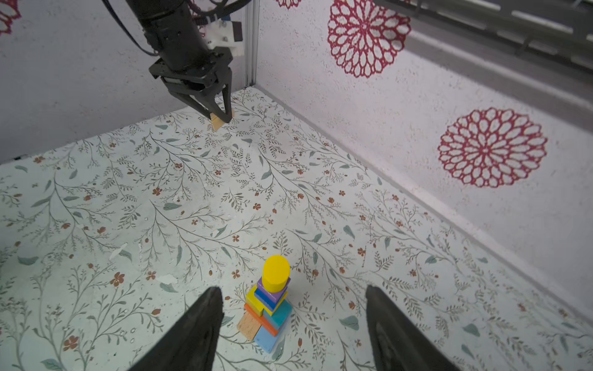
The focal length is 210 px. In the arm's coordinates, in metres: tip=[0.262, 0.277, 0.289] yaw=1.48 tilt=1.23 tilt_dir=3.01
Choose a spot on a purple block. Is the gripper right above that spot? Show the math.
Purple block: at (275, 296)
Going straight down, the gripper lands at: (266, 362)
Error right in the image ≈ 0.001 m
Error up in the image ≈ 0.044 m
Image right, in the arm's axes = (cos(yaw), sin(yaw)) = (cos(1.48), sin(1.48)) = (0.091, 0.996)
Image up, in the arm's axes = (-sin(yaw), cos(yaw)) = (-0.996, 0.091)
Move = error right × image right + error up × image up = 0.001 × (0.091, 0.996) + 0.044 × (-0.996, 0.091) = (-0.044, 0.005) m
Goal = tip + move = (0.262, 0.277) + (-0.044, 0.005) = (0.218, 0.282) m
Distance to move = √((-0.044)² + 0.005²) = 0.044 m
Lined up (within 0.02 m)? 0.044 ≥ 0.02, so no
